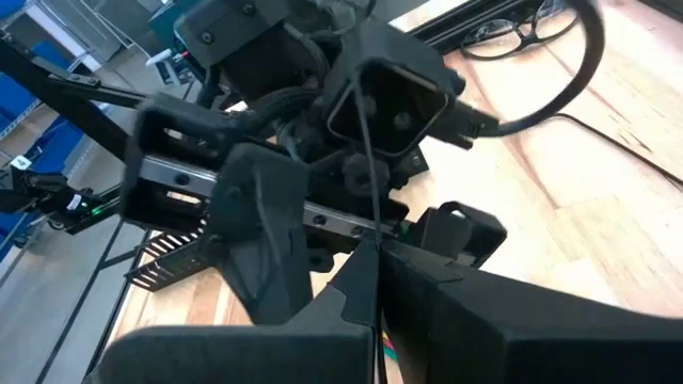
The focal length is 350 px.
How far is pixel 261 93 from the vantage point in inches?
7.07

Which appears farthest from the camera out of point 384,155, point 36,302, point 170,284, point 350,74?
point 36,302

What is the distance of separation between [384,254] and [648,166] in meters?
0.286

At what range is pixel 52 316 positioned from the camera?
2170 millimetres

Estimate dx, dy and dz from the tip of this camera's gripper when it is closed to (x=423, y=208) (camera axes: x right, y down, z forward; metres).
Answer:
(0.069, -0.004, 0.232)

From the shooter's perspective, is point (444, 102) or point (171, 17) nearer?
point (444, 102)

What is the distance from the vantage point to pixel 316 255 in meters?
0.173

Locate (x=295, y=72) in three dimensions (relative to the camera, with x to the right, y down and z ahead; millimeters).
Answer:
(-25, -63, 178)

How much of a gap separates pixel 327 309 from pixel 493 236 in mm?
145

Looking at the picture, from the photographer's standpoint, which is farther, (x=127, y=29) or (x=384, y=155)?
(x=127, y=29)

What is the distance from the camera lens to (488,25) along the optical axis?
45.3 centimetres

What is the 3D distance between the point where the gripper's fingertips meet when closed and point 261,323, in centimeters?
4.4

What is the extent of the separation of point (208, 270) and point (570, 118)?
1.429 feet

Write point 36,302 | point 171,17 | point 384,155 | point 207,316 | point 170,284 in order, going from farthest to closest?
point 36,302 > point 171,17 > point 170,284 > point 207,316 > point 384,155

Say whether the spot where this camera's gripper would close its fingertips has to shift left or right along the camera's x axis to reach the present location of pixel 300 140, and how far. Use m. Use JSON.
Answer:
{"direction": "left", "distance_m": 0.030}

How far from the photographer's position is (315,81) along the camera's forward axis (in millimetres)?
178

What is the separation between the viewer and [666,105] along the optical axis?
0.287 metres

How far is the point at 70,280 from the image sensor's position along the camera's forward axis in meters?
2.364

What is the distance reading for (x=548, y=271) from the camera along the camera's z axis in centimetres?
25.2

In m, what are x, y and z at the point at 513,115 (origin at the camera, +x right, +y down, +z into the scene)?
(0.179, -0.082, 0.358)

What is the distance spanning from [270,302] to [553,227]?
0.247 m

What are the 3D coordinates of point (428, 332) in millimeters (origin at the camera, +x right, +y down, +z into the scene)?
(16, 25, 62)

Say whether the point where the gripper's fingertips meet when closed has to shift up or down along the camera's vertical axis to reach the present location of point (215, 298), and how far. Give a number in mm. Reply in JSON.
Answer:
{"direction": "down", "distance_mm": 103}

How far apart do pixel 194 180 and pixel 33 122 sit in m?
4.379

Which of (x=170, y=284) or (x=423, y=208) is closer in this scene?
(x=423, y=208)

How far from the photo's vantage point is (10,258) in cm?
285.5

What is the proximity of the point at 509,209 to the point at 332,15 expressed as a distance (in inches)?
8.62
